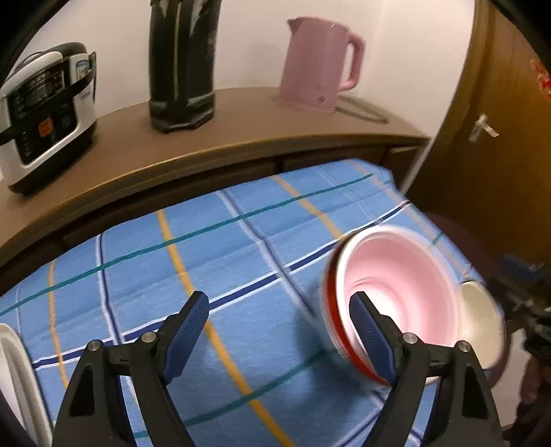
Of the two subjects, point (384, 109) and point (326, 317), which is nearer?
point (326, 317)

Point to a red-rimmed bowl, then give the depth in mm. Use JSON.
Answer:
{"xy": [348, 347], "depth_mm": 96}

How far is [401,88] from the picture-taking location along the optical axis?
0.601 meters

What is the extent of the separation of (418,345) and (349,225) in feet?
0.631

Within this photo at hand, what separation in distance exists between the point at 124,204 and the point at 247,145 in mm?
174

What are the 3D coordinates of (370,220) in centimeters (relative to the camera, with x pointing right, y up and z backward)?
(12.2, 2.1, -25.8)

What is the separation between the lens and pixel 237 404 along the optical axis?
0.369ft

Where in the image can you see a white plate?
[14,378]

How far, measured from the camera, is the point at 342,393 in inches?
4.98

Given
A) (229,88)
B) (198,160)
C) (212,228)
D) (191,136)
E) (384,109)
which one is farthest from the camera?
(384,109)

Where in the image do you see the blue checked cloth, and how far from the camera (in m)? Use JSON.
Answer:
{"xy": [224, 261], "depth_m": 0.187}

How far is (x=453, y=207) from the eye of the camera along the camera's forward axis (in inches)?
29.53

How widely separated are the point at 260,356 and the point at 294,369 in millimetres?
28

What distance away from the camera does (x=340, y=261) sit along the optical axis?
127mm

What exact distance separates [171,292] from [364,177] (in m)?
0.329

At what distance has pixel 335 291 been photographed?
114 millimetres

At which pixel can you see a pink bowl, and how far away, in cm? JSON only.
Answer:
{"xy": [396, 285], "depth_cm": 16.6}

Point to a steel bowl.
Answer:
(482, 323)

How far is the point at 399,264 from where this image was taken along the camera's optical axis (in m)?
0.163

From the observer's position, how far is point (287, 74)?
0.359 metres

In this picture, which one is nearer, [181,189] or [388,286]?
[388,286]

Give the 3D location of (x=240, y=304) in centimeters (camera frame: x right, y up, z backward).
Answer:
(-3.0, -5.6, -16.5)
